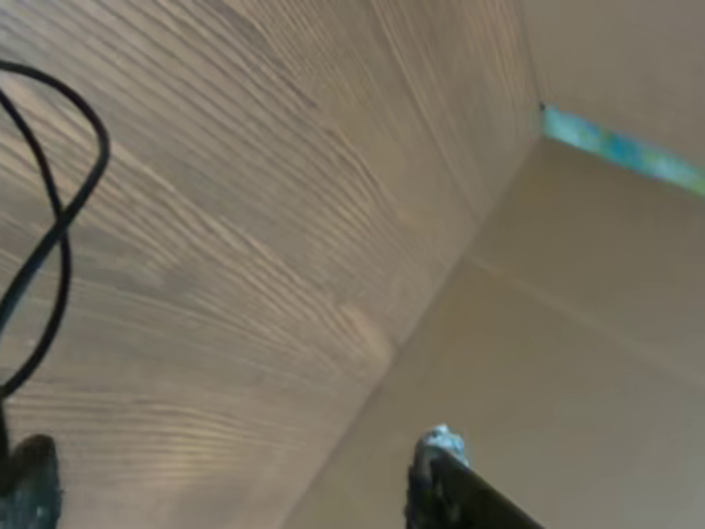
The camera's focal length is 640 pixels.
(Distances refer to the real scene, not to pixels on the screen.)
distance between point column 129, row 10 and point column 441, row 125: 43.4 cm
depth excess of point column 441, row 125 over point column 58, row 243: 33.7 cm
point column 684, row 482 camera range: 82.1 cm
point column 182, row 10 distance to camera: 37.3 cm
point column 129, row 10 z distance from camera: 34.4 cm
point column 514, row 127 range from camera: 89.4 cm
